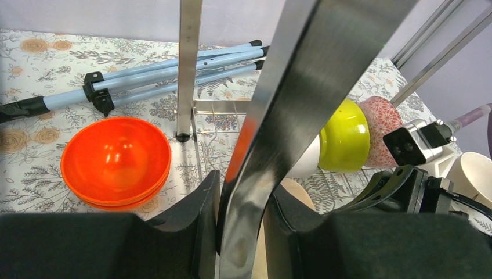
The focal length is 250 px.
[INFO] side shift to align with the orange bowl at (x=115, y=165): 0.158 m left
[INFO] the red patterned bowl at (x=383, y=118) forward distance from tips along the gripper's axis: 0.162 m
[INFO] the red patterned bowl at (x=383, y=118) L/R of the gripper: Right
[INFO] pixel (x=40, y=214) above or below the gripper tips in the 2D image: Below
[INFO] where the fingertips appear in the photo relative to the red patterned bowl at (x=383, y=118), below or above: Below
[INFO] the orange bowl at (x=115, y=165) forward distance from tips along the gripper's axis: 0.089 m
